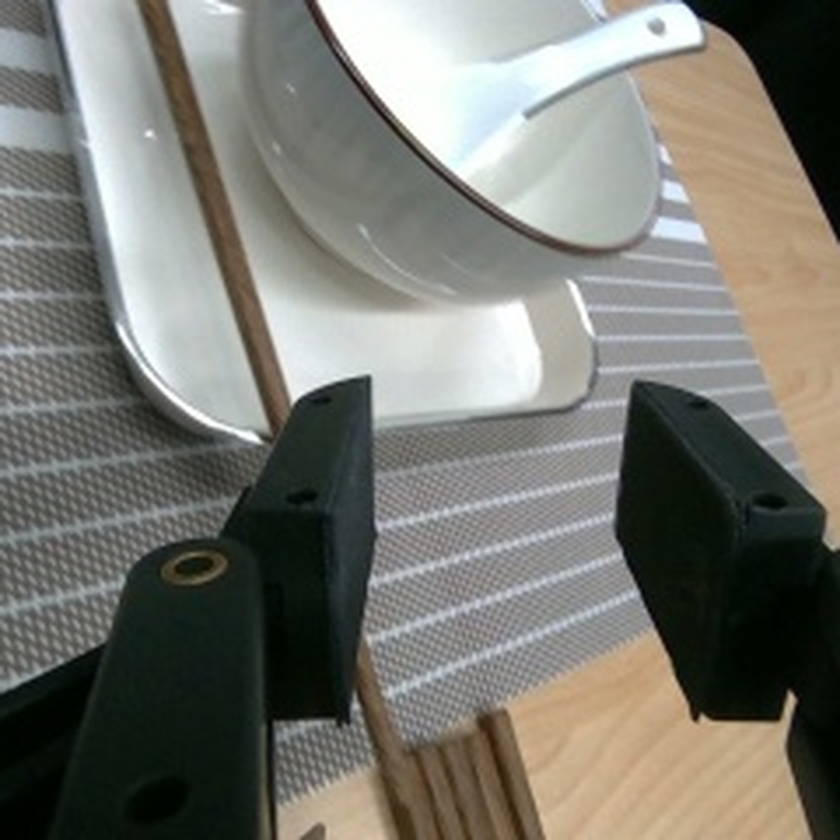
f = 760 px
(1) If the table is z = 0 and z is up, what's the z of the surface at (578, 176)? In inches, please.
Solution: 1.6 in.
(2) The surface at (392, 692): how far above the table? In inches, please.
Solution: 0.0 in.
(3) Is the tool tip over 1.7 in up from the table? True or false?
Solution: True.
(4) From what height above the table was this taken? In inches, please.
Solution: 6.0 in.
